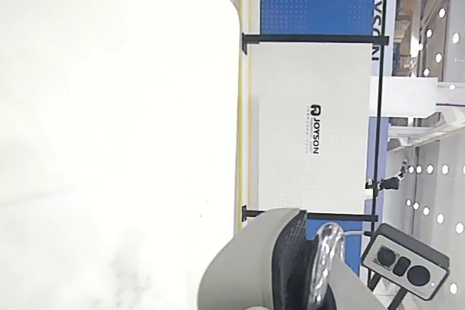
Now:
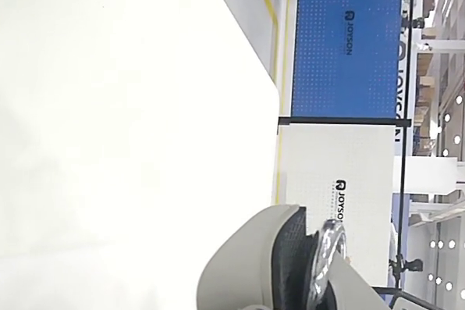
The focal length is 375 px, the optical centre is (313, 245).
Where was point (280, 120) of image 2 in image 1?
[247, 39]
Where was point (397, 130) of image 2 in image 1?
[375, 48]
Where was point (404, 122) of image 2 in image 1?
[382, 39]
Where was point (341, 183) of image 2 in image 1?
[316, 108]
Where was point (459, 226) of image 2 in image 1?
[437, 151]
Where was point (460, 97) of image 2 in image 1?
[443, 9]
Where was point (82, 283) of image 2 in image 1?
[39, 232]
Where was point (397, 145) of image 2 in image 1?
[375, 65]
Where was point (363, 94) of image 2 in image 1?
[339, 7]
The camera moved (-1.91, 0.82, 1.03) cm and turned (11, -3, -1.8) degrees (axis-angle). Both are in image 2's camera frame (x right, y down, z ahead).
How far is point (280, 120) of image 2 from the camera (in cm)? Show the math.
In image 1: (247, 39)
Lens distortion: small
Without the rotation = (247, 39) rotated by (-11, 3, 1.8) degrees = (276, 124)
Disparity in x = 276 − 280 = -4 px, too small to triangulate
Depth ≈ 328.0 cm
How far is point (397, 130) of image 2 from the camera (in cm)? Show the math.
In image 1: (375, 48)
Lens distortion: small
Without the rotation = (375, 48) rotated by (-11, 3, 1.8) degrees = (395, 133)
Disparity in y = 133 − 130 = 3 px, too small to triangulate
Depth ≈ 318.2 cm
